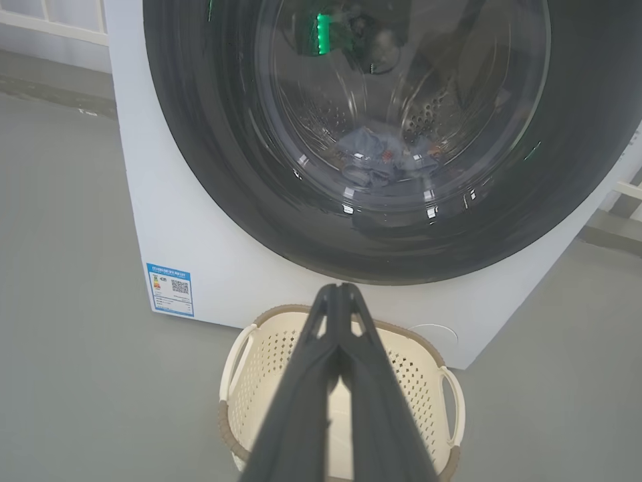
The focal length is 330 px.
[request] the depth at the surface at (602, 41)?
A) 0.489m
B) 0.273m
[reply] B) 0.273m
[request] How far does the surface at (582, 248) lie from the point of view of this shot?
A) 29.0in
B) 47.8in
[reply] B) 47.8in
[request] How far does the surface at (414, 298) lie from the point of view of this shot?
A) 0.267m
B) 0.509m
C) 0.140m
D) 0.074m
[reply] B) 0.509m
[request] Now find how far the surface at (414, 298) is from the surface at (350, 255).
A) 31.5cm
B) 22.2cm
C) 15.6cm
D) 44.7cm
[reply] C) 15.6cm
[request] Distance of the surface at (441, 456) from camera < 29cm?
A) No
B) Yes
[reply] A) No
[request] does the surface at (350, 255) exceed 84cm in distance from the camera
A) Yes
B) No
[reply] B) No
